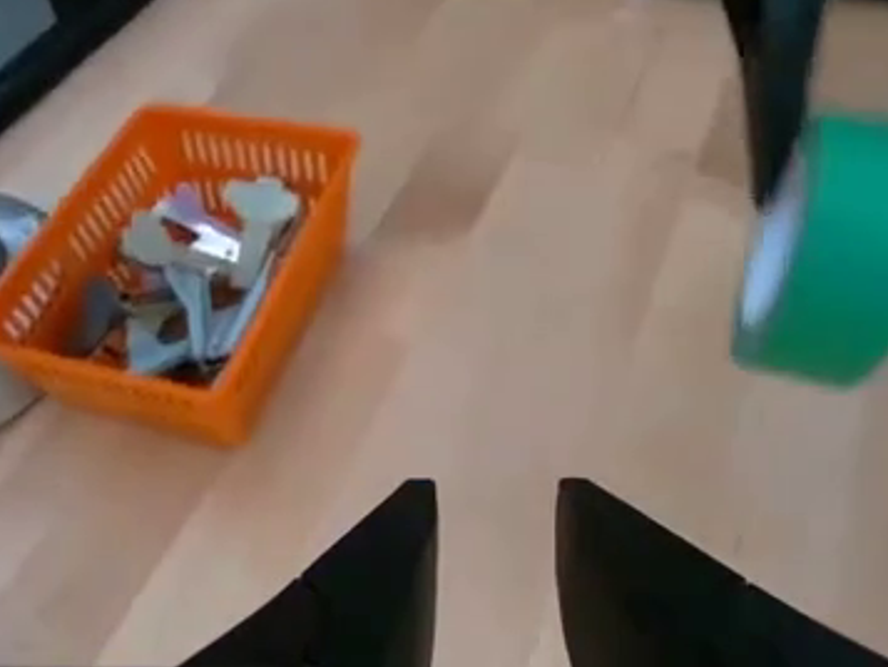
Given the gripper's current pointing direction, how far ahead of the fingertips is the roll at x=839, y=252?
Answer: 7.0 cm
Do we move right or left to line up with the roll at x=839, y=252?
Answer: Right
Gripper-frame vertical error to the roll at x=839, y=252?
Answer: Up 2.2 cm
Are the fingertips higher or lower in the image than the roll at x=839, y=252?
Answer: Lower
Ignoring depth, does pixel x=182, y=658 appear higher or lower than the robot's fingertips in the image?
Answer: Lower
